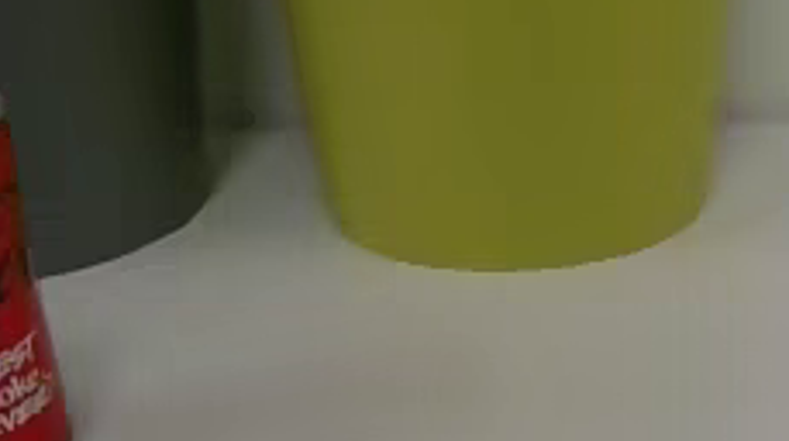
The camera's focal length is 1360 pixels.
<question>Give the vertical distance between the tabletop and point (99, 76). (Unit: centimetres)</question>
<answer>7.2 centimetres</answer>
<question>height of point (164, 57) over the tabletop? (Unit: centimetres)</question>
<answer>7.1 centimetres</answer>
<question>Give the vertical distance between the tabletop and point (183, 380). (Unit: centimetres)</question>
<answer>0.0 centimetres</answer>
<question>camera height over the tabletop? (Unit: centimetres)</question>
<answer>20.1 centimetres</answer>
